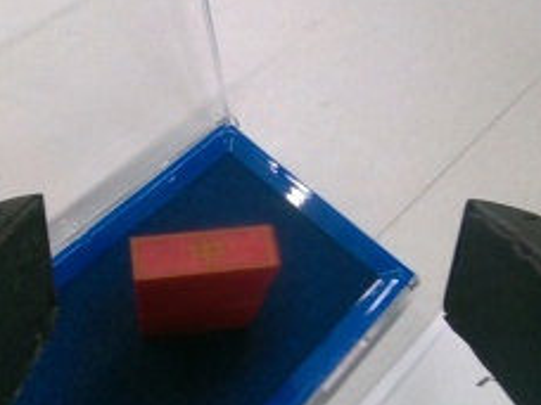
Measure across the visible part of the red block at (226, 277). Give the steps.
Actual size ≈ 3.2 cm
Edges: (133, 287), (277, 273)
Size in the image = sqrt((277 - 133)^2 + (287 - 273)^2) = 145 px
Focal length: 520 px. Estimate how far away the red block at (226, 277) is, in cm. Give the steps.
Depth = focal length * actual size / size in the image = 520 * 3.2 / 145 = 11.5 cm
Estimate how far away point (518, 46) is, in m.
0.24
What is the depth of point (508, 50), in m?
0.23
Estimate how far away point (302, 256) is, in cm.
16.4
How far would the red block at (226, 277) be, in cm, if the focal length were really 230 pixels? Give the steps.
Depth = focal length * actual size / size in the image = 230 * 3.2 / 145 = 5.1 cm
